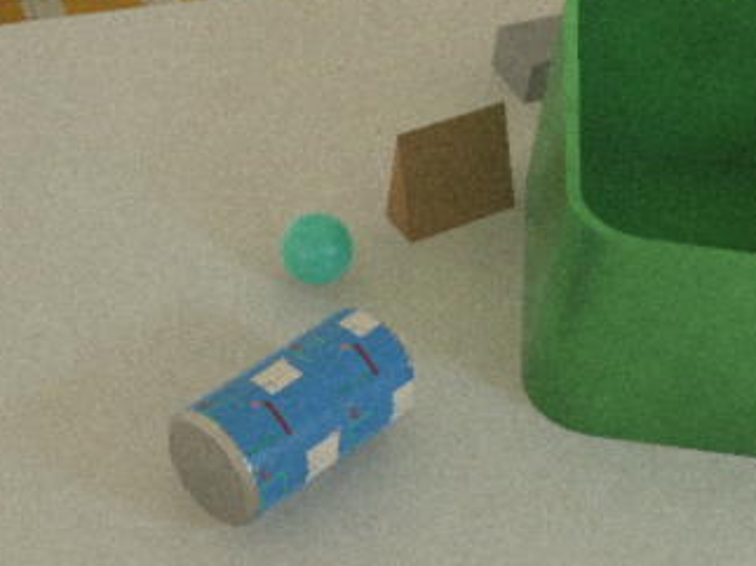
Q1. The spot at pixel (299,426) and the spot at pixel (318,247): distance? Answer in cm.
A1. 15.9 cm

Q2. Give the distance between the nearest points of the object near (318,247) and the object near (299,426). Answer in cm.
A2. 5.8 cm

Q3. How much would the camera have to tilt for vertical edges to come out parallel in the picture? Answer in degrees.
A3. 43 degrees

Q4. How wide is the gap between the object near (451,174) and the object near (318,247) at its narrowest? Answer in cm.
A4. 4.7 cm

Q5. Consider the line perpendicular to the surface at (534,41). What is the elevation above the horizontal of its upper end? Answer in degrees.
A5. 90 degrees

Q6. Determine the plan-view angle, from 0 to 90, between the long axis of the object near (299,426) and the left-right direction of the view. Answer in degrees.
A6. 46 degrees

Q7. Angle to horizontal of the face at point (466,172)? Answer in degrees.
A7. 66 degrees

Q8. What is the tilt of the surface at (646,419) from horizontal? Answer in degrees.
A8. 90 degrees

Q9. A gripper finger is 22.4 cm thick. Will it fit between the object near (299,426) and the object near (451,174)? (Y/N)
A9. N

